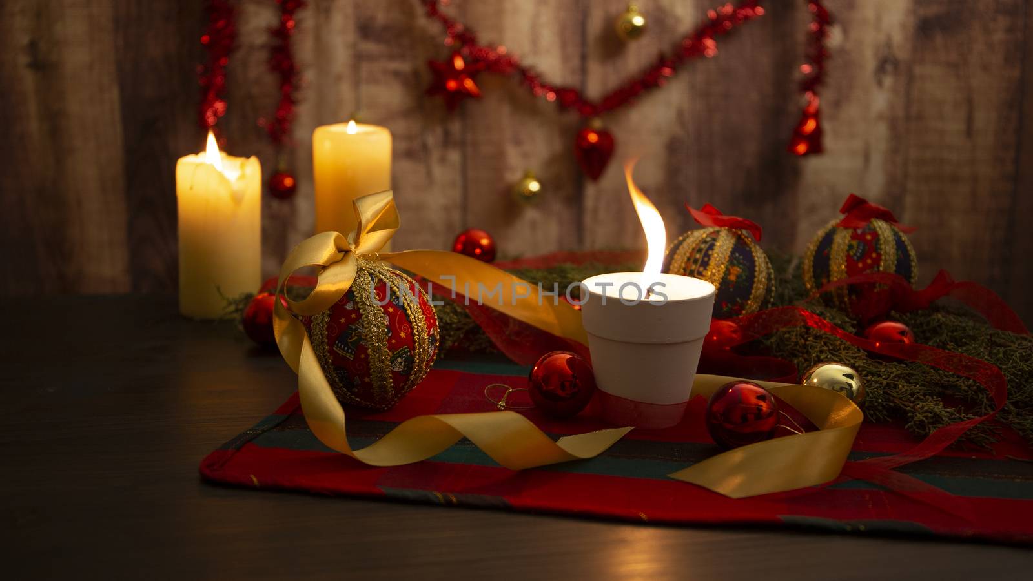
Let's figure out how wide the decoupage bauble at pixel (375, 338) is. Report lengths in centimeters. Roughly 8.4cm.
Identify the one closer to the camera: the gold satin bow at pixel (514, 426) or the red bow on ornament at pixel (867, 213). The gold satin bow.
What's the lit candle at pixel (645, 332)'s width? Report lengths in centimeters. Roughly 7.1cm.
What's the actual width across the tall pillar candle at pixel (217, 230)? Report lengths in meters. Roughly 0.063m.
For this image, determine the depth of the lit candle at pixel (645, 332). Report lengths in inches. Roughly 33.1in.
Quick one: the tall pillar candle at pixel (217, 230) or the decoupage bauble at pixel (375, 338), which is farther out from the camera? The tall pillar candle.
